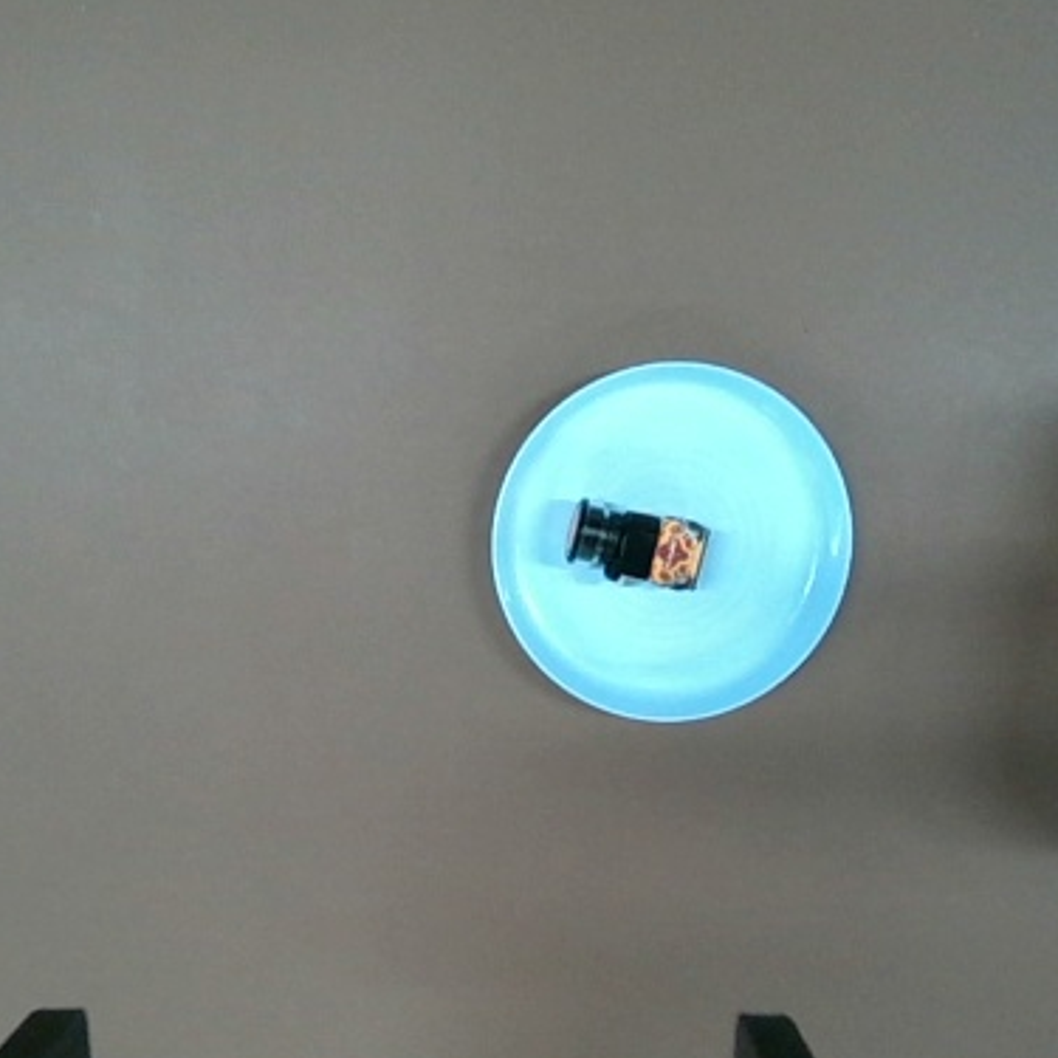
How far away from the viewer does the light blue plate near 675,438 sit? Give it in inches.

The depth is 22.5 in.

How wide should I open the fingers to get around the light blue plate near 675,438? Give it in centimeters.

I'd put it at 18.6 cm.

